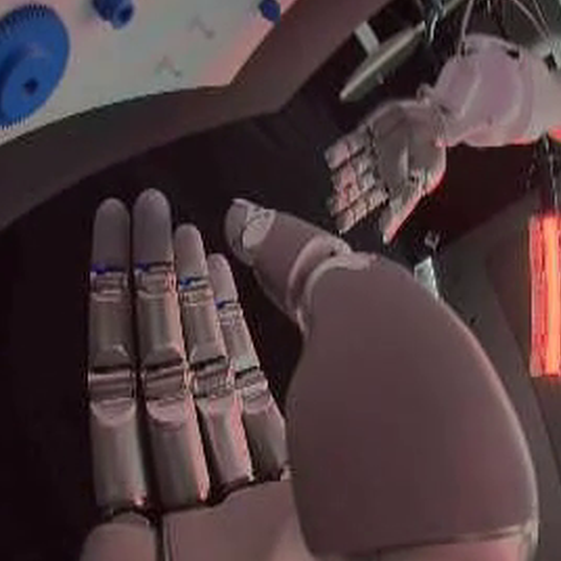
[request] Which object, point (147,135) or point (162,82), has more distance to the camera?
[reply] Point (147,135).
[request] What's the z-distance of point (195,34) from the camera?
[reply] Roughly 8.7 in.
[request] Please compare point (541,275) and point (68,147) and say which is nearer to the camera.
[reply] Point (68,147).
[request] Distance from point (262,11) to point (541,275)?
[reply] Roughly 31.4 in.
[request] Which one is less deep in the scene, point (547,254) or point (262,11)?
[reply] Point (262,11).
[request] Measure how far point (147,135) and point (195,34) are from each other.
[reply] Roughly 5.3 in.
[request] Calculate the distance from point (547,254) to point (162,82).
[reply] Roughly 34.2 in.
